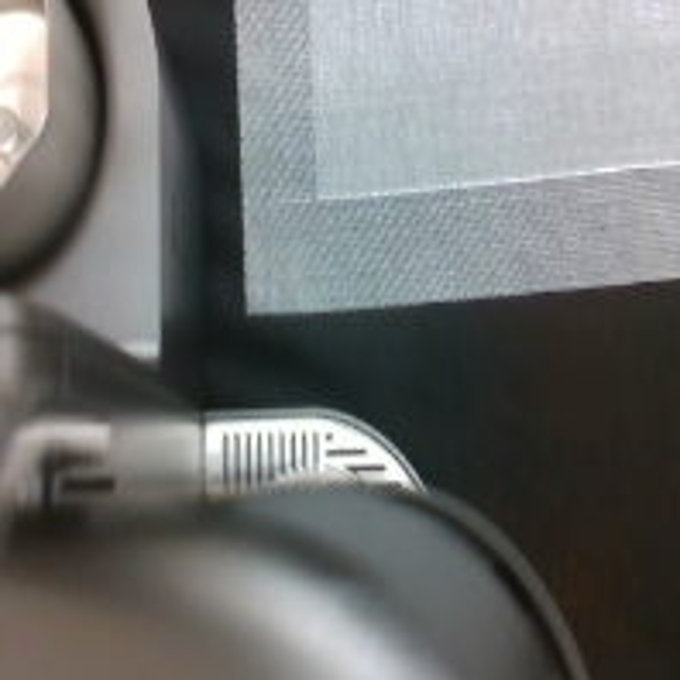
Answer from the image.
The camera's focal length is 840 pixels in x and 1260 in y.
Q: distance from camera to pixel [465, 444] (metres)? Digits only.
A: 0.451
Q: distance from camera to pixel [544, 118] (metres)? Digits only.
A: 0.467
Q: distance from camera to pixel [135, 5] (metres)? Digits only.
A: 0.328
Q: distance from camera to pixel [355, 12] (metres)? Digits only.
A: 0.470
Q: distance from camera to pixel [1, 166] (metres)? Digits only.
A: 0.358
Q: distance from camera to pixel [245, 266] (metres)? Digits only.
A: 0.456
